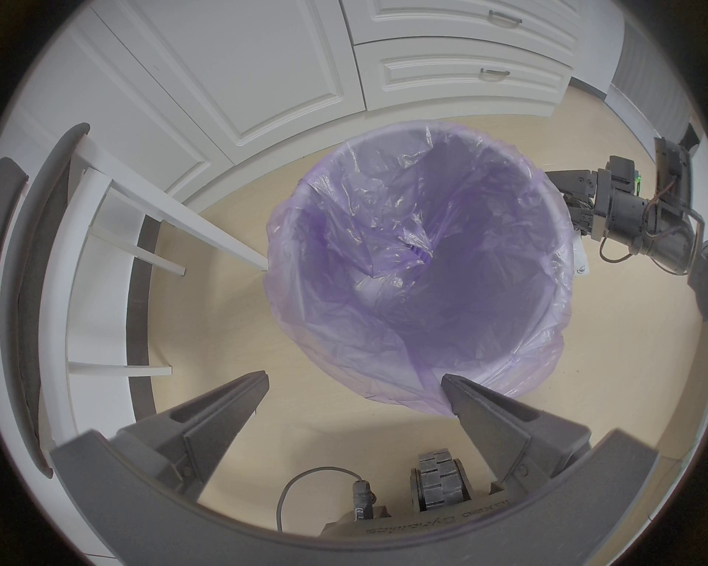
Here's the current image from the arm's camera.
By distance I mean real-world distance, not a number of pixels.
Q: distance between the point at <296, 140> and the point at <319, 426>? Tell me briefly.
It's about 705 millimeters.
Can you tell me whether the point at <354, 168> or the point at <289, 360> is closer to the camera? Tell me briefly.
The point at <354, 168> is nearer the lens.
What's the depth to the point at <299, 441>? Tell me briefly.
Its depth is about 315 millimeters.
